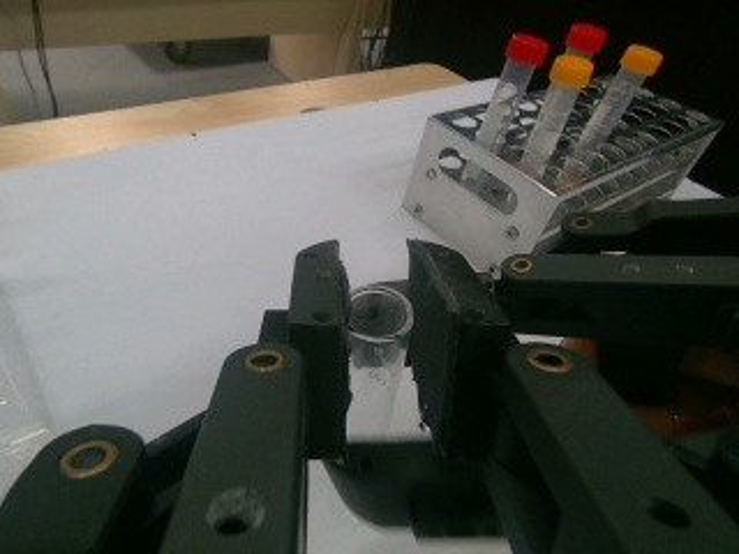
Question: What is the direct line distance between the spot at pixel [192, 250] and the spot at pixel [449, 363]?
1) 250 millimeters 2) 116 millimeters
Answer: 1

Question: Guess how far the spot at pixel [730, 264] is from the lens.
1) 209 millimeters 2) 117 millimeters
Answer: 2

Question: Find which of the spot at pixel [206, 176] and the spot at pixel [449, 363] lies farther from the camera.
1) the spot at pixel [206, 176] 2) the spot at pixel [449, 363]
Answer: 1

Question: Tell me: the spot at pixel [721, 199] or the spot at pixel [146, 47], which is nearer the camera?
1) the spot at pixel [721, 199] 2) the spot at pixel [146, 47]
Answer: 1

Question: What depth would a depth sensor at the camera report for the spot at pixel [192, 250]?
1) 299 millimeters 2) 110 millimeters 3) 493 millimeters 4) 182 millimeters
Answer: 1

